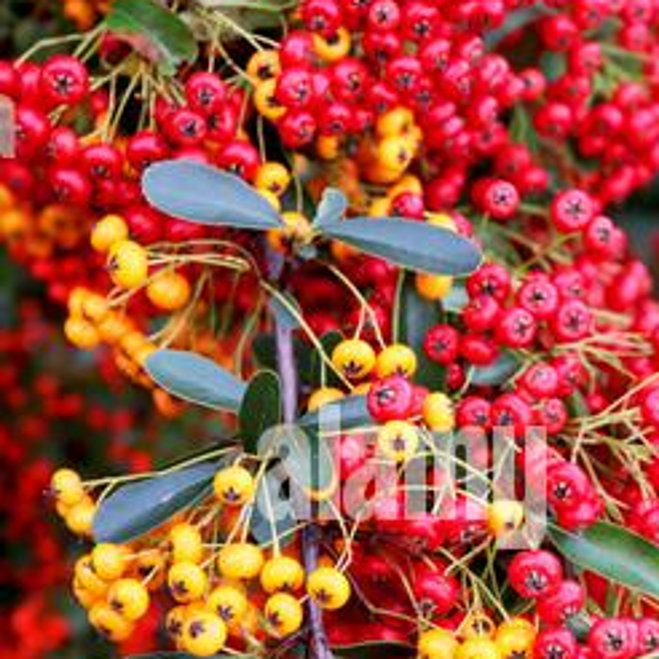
Prompt: Depth reading at the pair of leaves at pixel column 330, row 221 (millimetres)?
Response: 401

Prompt: Is it the surface at column 625, row 547 or the surface at column 657, row 92 that's closer to the camera?
Response: surface at column 625, row 547

Prompt: the depth at the surface at column 237, row 199 (millimetres)?
Response: 392

Prompt: Measure the pair of leaves at pixel column 330, row 221 to the surface at column 657, row 92, straight line. [millimetres]
Response: 120

Prompt: From the camera, how far is the surface at column 253, row 566 (millimetres)?
Response: 371

